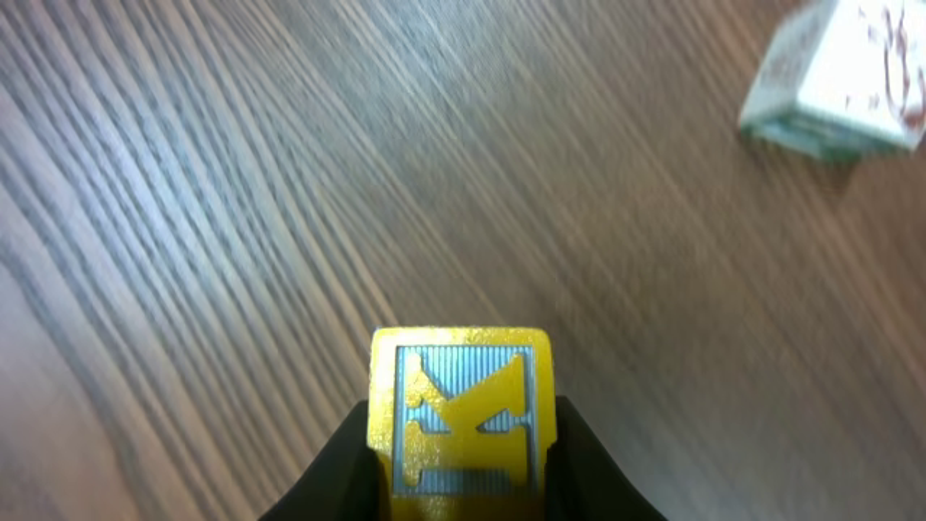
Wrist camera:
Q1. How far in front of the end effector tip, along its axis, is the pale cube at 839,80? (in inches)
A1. 1.8 in

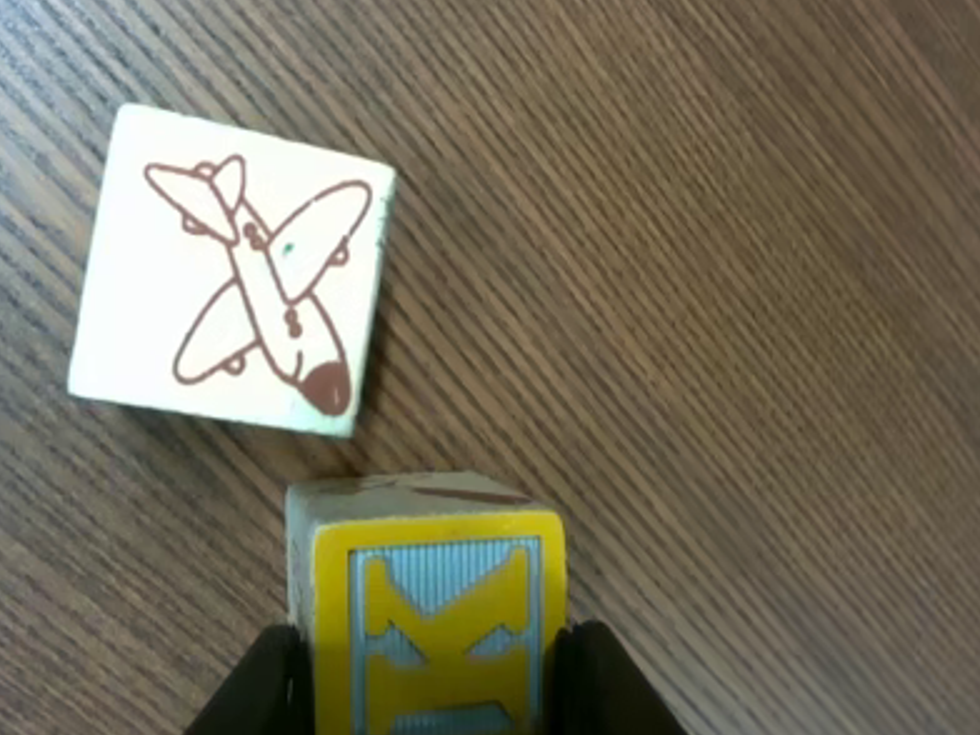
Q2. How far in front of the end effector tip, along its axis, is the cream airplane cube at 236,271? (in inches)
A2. 0.4 in

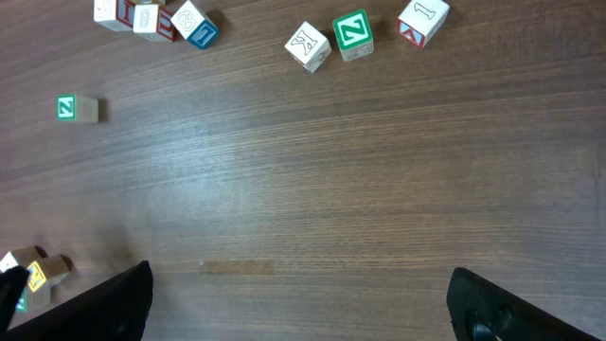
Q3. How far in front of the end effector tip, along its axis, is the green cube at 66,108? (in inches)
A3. 10.9 in

